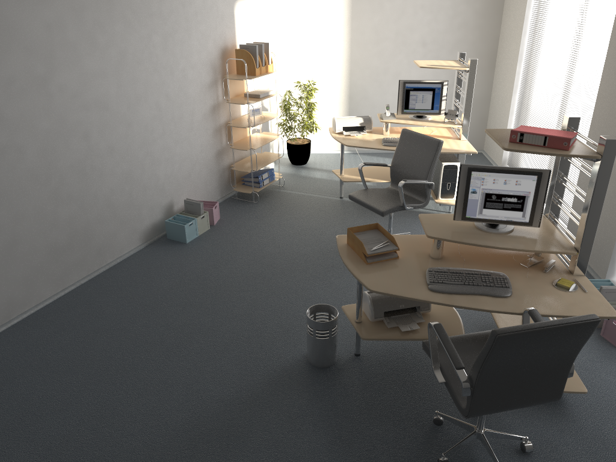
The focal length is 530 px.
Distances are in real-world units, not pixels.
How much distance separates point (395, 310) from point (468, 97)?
2892 mm

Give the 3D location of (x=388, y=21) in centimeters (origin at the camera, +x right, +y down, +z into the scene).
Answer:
(104, -272, 692)

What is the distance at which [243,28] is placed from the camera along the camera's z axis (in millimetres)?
5879

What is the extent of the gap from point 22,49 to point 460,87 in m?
4.29

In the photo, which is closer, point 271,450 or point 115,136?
point 271,450

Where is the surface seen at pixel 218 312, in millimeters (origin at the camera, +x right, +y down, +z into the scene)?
(-693, 632, 4137)

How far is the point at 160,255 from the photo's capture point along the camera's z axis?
4965mm

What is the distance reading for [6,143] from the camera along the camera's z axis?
372 centimetres

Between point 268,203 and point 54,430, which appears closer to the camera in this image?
point 54,430

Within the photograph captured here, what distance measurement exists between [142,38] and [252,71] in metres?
1.31

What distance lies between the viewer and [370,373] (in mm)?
3501

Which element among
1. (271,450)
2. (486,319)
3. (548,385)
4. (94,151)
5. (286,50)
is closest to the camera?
(548,385)

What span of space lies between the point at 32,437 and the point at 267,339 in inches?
61.3

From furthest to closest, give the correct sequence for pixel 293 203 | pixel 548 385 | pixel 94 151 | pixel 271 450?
pixel 293 203 → pixel 94 151 → pixel 271 450 → pixel 548 385

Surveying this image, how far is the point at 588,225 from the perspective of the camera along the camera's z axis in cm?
303

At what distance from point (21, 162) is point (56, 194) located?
1.28 ft

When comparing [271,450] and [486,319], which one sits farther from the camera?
[486,319]

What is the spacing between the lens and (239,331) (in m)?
3.91

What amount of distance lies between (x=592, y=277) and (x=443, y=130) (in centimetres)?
229

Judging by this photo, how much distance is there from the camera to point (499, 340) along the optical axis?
7.16 feet

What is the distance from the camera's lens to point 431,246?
3.36 metres

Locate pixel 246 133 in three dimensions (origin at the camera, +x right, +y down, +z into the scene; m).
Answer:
(-0.71, -1.14, 6.22)

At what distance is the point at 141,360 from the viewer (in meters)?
3.63
